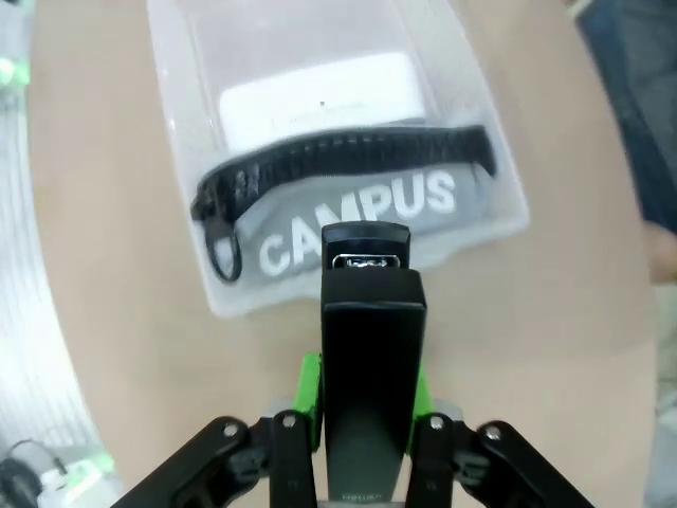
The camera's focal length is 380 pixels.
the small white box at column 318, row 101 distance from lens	8.8 in
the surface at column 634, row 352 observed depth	11.9 in
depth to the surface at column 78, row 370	12.2 in
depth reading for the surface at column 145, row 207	11.9 in
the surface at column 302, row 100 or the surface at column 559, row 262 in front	The surface at column 302, row 100
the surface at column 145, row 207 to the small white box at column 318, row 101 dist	7.2 in
